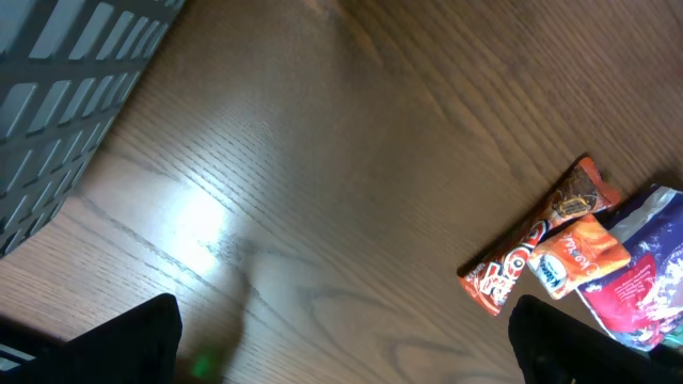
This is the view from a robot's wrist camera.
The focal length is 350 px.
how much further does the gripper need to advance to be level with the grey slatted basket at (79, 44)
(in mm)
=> ~77mm.
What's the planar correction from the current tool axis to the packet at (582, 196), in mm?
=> Right 225mm, down 74mm.
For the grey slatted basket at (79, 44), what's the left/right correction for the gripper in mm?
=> Left 104mm.
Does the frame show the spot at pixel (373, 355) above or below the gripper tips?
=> Below.
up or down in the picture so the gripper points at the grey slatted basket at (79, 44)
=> Up.
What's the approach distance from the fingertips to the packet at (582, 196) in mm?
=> ~219mm.
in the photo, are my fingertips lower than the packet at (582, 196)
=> Yes.
